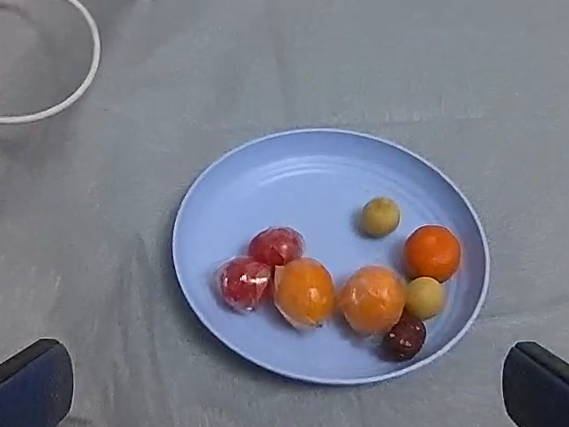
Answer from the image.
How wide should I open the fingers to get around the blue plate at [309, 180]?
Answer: 20.0 centimetres
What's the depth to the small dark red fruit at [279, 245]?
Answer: 40.4 centimetres
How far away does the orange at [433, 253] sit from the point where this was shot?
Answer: 41.1 centimetres
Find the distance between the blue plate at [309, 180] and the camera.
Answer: 46.9 centimetres
